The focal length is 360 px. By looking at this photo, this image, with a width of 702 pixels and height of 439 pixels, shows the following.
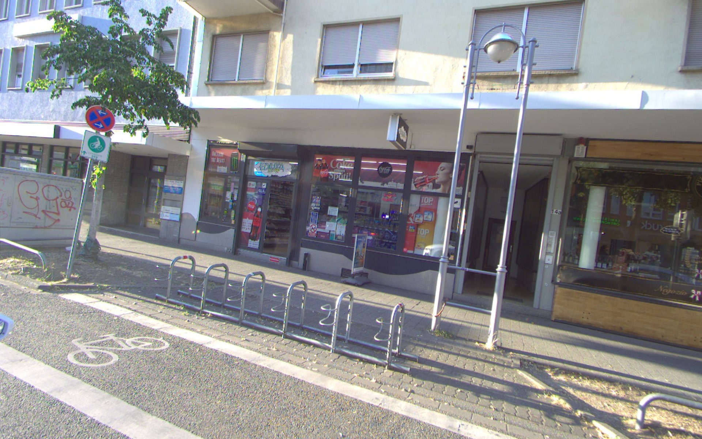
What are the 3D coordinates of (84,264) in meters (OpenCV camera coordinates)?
(-4.99, 0.63, 6.71)

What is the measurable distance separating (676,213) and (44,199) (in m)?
20.8

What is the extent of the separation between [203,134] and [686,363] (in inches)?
492

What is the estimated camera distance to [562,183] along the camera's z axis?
749cm

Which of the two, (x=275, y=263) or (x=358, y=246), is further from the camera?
(x=275, y=263)

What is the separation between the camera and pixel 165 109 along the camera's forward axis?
21.6ft

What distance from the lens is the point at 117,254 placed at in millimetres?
8592

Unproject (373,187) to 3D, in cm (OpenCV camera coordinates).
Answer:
(52, -100, 906)

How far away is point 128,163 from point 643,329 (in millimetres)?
16287

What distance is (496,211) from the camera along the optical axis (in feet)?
43.1

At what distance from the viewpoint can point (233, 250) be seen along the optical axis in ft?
35.0

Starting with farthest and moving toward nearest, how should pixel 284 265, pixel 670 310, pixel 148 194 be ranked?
pixel 148 194
pixel 284 265
pixel 670 310

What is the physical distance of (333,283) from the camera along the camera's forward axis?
8.51 meters

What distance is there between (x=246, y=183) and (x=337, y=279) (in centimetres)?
411

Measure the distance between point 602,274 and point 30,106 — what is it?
20813 millimetres

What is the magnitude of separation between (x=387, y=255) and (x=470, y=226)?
208 centimetres

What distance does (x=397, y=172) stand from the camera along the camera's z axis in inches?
348

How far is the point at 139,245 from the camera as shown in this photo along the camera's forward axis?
10.6m

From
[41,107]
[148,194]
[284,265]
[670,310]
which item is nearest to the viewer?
[670,310]

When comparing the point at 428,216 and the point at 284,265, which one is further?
the point at 284,265

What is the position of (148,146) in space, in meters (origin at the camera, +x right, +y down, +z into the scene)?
(-5.87, -2.30, 10.36)

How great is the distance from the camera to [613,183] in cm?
710

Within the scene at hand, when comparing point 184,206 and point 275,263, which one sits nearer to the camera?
point 275,263
